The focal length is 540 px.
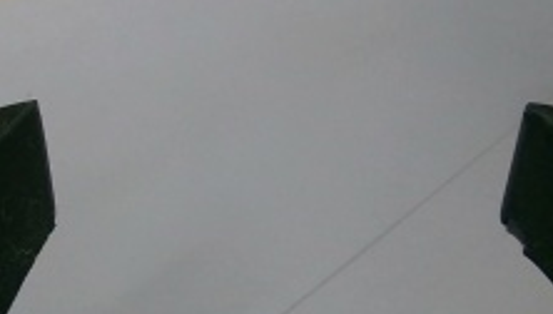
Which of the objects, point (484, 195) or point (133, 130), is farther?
point (484, 195)

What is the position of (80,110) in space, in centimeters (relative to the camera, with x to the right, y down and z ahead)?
(-11.7, -2.7, 31.6)

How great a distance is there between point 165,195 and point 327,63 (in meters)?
0.173

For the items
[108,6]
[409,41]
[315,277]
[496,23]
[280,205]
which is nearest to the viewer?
[315,277]

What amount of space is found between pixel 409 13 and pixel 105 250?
0.344m

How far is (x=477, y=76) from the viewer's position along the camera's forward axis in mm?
434

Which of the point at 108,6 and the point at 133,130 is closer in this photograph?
the point at 133,130

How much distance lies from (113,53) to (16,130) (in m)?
0.293

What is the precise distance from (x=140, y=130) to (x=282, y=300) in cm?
13.2

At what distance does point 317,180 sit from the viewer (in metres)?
0.316

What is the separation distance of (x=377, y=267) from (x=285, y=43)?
19.5 cm

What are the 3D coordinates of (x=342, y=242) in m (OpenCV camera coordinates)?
(0.035, 0.046, 0.288)

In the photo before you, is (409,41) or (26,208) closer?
(26,208)

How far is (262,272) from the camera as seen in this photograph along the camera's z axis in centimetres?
26.5

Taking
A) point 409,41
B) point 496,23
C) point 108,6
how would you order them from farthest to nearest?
point 496,23, point 409,41, point 108,6

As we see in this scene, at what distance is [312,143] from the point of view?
0.337 meters

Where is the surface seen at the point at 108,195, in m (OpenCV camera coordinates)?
(-0.088, 0.020, 0.278)

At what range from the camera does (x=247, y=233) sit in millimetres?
280

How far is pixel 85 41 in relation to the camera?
14.30 inches

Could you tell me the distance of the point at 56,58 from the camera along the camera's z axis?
13.58 inches

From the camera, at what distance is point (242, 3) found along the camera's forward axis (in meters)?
0.436

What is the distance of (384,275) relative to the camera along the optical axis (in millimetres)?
280

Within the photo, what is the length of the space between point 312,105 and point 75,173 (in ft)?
0.521
